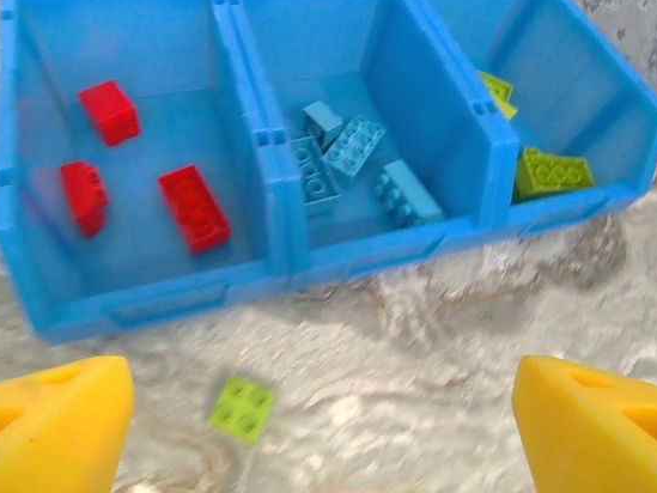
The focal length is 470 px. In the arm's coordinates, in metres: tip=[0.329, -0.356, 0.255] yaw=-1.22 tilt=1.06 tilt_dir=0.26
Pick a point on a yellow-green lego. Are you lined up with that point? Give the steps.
Yellow-green lego: at (244, 402)
Going straight down, the gripper lands at: (262, 479)
Gap right in the picture ≈ -0.015 m
Gap up in the picture ≈ 0.041 m
Picture right, in the arm's axes = (cos(yaw), sin(yaw)) = (cos(-1.22), sin(-1.22)) = (0.344, -0.939)
Picture up, in the arm's axes = (-sin(yaw), cos(yaw)) = (0.939, 0.344)
Move = gap right × picture right + gap up × picture up = -0.015 × (0.344, -0.939) + 0.041 × (0.939, 0.344) = (0.033, 0.028) m
Target = tip + move = (0.329, -0.356) + (0.033, 0.028) = (0.362, -0.328) m
Distance to move = √(0.033² + 0.028²) = 0.043 m
Lined up (within 0.02 m)? 0.043 ≥ 0.02, so no
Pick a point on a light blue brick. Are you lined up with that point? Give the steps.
Light blue brick: at (401, 193)
Going straight down, the gripper lands at: (262, 479)
Gap right in the picture ≈ 0.095 m
Gap up in the picture ≈ 0.198 m
Picture right, in the arm's axes = (cos(yaw), sin(yaw)) = (cos(-1.22), sin(-1.22)) = (0.344, -0.939)
Picture up, in the arm's axes = (-sin(yaw), cos(yaw)) = (0.939, 0.344)
Move = gap right × picture right + gap up × picture up = 0.095 × (0.344, -0.939) + 0.198 × (0.939, 0.344) = (0.219, -0.021) m
Target = tip + move = (0.329, -0.356) + (0.219, -0.021) = (0.548, -0.377) m
Distance to move = √(0.219² + (-0.021)²) = 0.220 m
Lined up (within 0.02 m)? 0.220 ≥ 0.02, so no
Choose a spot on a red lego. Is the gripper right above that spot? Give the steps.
Red lego: at (205, 226)
Going straight down, the gripper lands at: (262, 479)
Gap right in the picture ≈ -0.053 m
Gap up in the picture ≈ 0.157 m
Picture right, in the arm's axes = (cos(yaw), sin(yaw)) = (cos(-1.22), sin(-1.22)) = (0.344, -0.939)
Picture up, in the arm's axes = (-sin(yaw), cos(yaw)) = (0.939, 0.344)
Move = gap right × picture right + gap up × picture up = -0.053 × (0.344, -0.939) + 0.157 × (0.939, 0.344) = (0.129, 0.104) m
Target = tip + move = (0.329, -0.356) + (0.129, 0.104) = (0.458, -0.252) m
Distance to move = √(0.129² + 0.104²) = 0.166 m
Lined up (within 0.02 m)? 0.166 ≥ 0.02, so no
